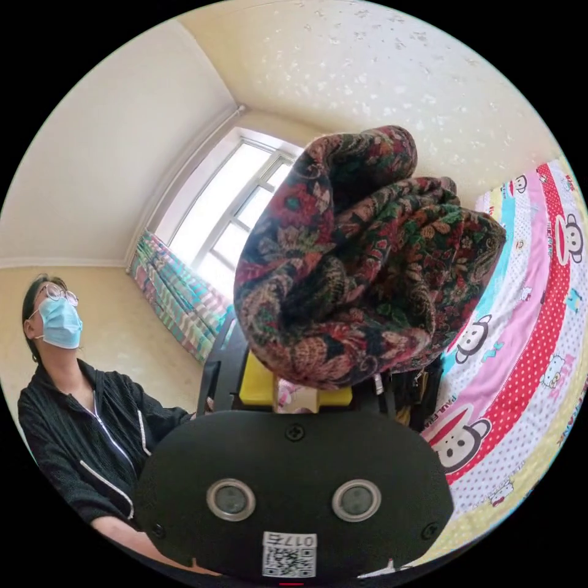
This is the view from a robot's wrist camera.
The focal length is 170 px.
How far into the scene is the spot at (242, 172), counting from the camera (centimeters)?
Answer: ~131.2 cm
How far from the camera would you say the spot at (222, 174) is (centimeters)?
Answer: ~135.6 cm
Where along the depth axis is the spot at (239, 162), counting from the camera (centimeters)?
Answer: ~132.1 cm
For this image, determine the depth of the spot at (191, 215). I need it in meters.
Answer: ~1.411 m
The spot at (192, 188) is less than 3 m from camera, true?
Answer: Yes
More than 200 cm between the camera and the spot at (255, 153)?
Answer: No
